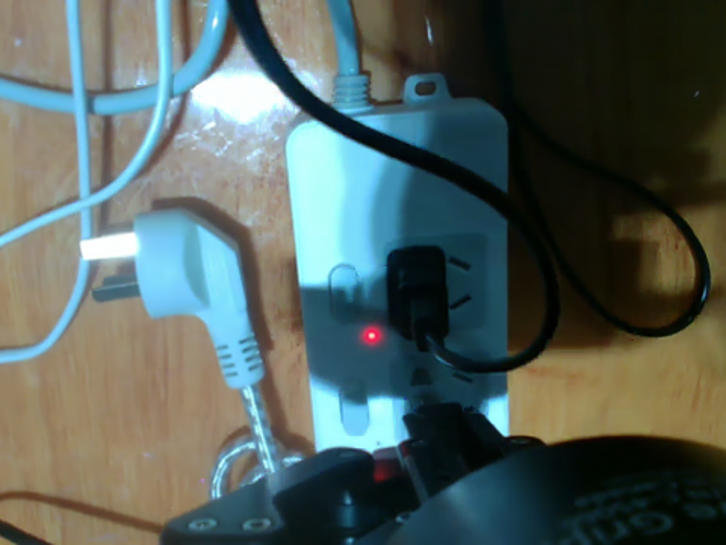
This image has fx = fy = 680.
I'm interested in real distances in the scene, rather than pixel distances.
### Next, the distance between pixel (328, 385) and pixel (201, 482). Round it.
9 cm

### What depth does the camera see pixel (342, 321) at? Round it.
23 cm

### What distance is pixel (201, 482) from the camera at? Round it.
28 cm

### How far does pixel (328, 385) lie from the point of view of this shot? Round it.
24 cm

### Which is further off, pixel (109, 233) or pixel (152, 510)?
pixel (152, 510)

### What is the true 3D distance from pixel (342, 321) to pixel (406, 292)? Round it.
3 cm

